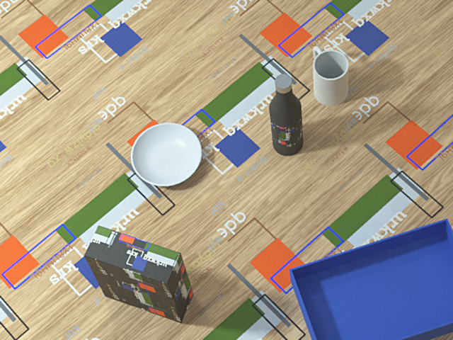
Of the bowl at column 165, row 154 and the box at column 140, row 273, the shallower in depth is the box.
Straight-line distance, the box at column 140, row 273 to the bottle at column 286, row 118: 41 centimeters.
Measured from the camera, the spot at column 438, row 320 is 202 centimeters away.
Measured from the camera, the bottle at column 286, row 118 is 207 centimeters away.
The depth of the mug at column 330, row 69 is 224 centimeters.
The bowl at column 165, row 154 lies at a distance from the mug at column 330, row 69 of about 36 centimeters.
